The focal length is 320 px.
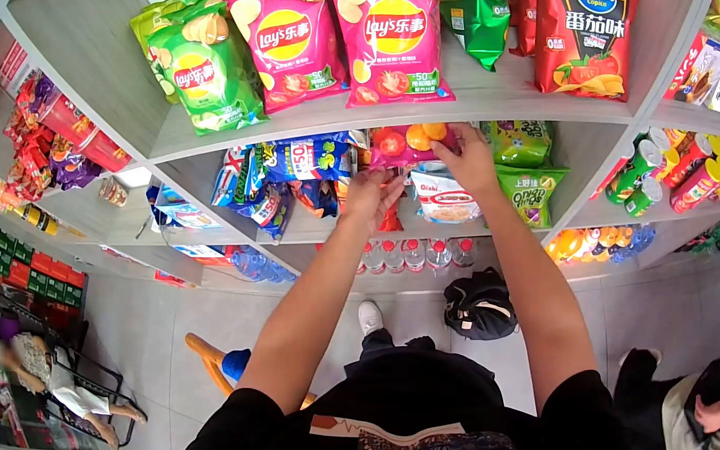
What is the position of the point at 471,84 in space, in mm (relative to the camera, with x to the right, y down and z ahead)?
(144, -184, 369)

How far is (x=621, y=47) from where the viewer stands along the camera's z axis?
0.23 meters

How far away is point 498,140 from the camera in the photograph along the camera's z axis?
23.82 inches

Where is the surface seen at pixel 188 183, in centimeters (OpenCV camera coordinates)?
(-35.3, -8.1, 58.0)

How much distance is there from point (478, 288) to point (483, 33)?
0.90 m

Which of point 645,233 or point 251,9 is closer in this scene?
point 251,9

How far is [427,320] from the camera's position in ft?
4.50

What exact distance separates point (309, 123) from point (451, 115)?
0.594 ft

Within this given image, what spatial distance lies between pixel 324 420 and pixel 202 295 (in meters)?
1.61

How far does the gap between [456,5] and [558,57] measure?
148 millimetres

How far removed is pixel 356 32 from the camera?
0.30 m

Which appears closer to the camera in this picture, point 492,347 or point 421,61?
point 421,61

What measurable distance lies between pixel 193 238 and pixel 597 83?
1084 millimetres

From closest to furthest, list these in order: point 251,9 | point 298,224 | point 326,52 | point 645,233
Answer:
point 251,9 < point 326,52 < point 298,224 < point 645,233

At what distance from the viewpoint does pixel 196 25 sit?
0.922 ft

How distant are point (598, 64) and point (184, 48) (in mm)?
498

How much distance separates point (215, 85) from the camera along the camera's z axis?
1.119 ft

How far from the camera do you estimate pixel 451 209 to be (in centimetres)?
66.1

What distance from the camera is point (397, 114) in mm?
370

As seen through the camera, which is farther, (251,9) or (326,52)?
(326,52)

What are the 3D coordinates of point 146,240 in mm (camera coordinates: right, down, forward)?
(-765, 61, 945)

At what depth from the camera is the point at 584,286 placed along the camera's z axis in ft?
4.01

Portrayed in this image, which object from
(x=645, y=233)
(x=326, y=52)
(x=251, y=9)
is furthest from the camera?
(x=645, y=233)
